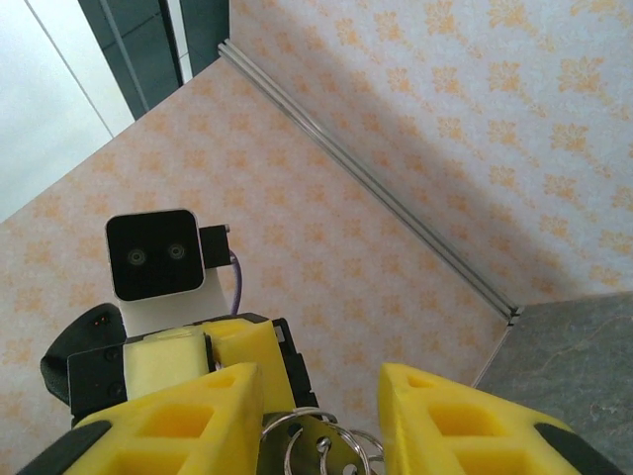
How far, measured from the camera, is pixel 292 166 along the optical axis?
0.92 meters

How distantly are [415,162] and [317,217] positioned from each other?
25.2cm

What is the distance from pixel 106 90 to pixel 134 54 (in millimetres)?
369

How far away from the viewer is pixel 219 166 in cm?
88.2

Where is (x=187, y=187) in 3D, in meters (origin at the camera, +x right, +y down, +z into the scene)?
(-0.295, -0.103, 0.855)

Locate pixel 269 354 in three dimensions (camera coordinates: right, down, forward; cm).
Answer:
(-1.7, 4.1, 13.1)

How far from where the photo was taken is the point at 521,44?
48.8 cm

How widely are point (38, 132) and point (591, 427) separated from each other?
2.66 metres

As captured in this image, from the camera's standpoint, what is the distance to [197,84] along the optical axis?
3.010ft

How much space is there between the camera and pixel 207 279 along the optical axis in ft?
0.66

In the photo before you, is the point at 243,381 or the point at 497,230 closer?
the point at 243,381

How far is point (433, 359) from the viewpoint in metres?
0.88

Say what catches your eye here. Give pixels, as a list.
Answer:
- keyring [322,445]

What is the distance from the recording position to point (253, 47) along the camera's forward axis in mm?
895

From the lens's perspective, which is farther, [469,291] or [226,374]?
[469,291]

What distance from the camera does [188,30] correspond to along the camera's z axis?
8.681 feet

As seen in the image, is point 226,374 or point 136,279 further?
point 136,279

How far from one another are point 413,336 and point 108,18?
244.1 centimetres
